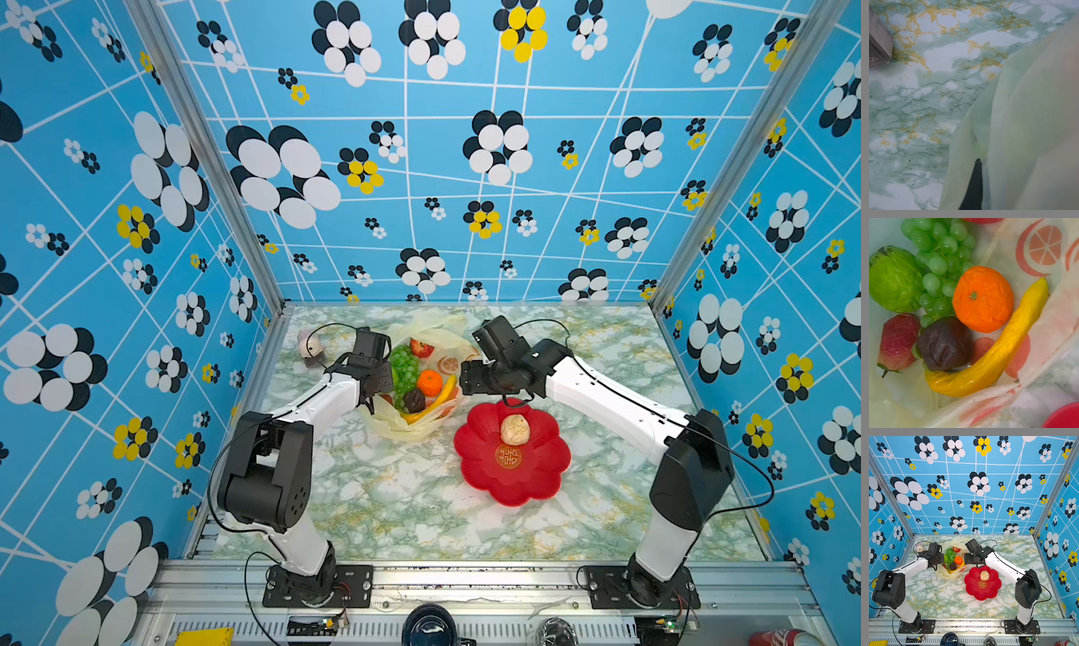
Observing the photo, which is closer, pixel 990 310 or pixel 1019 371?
pixel 1019 371

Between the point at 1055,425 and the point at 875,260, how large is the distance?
25.2 centimetres

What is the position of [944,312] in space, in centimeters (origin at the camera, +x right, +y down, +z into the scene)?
(-3.1, -1.2, 28.5)

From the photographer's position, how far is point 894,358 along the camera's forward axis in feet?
0.97

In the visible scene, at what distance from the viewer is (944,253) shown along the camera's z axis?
27.7 cm

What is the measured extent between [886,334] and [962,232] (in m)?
0.15

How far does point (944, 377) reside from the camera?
27.2 centimetres

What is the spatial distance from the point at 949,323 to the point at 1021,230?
0.455 ft

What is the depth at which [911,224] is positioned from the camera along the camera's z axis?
0.897 feet

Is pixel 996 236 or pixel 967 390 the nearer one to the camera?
pixel 967 390

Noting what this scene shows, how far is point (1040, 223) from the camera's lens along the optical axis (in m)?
0.26

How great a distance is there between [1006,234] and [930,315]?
13.5 cm

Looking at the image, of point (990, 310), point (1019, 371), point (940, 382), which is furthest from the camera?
point (940, 382)

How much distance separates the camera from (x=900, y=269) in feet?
0.91

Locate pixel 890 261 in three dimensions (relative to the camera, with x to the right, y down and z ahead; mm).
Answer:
(-85, -62, 277)

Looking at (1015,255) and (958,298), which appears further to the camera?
(1015,255)

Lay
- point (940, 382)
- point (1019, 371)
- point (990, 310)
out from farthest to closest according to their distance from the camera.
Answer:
point (940, 382) > point (990, 310) > point (1019, 371)

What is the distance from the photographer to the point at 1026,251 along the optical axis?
26.9 cm

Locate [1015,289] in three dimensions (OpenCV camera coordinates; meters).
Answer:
(0.053, -0.038, 0.269)

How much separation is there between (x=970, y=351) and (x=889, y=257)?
0.429ft

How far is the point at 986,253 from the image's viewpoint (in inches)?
11.59

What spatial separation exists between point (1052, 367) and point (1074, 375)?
2.6cm

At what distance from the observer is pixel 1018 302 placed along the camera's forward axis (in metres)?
0.27
